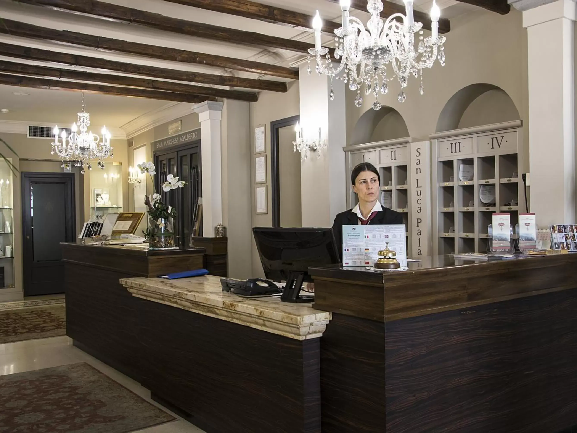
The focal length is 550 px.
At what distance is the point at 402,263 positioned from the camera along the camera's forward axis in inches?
107

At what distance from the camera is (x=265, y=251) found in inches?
128

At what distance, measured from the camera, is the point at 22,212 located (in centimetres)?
1088

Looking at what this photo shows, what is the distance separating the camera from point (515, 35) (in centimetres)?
467

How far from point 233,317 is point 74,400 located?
205cm

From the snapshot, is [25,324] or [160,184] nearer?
[25,324]

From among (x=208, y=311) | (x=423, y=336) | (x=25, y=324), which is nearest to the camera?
(x=423, y=336)

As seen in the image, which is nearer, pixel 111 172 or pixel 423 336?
pixel 423 336

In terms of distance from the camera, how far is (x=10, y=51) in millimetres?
5574

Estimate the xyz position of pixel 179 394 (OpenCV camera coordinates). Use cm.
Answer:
(-77, 125, 386)

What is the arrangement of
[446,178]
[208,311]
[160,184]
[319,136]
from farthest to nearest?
[160,184] → [319,136] → [446,178] → [208,311]

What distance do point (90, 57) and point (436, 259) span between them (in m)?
4.62

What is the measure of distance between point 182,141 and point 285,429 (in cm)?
736

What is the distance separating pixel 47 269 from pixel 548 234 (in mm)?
10079

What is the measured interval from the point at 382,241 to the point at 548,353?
1.53 metres

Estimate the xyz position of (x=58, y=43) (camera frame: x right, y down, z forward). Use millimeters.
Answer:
(-2369, -1782, 5632)

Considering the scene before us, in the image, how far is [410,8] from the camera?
3411mm

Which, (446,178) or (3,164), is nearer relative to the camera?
(446,178)

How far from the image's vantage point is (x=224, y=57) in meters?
6.37

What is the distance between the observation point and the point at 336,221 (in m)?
4.14

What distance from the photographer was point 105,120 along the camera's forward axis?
1092cm

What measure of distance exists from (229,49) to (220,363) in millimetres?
4433

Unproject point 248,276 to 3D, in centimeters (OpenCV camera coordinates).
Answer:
(-59, 88, 807)
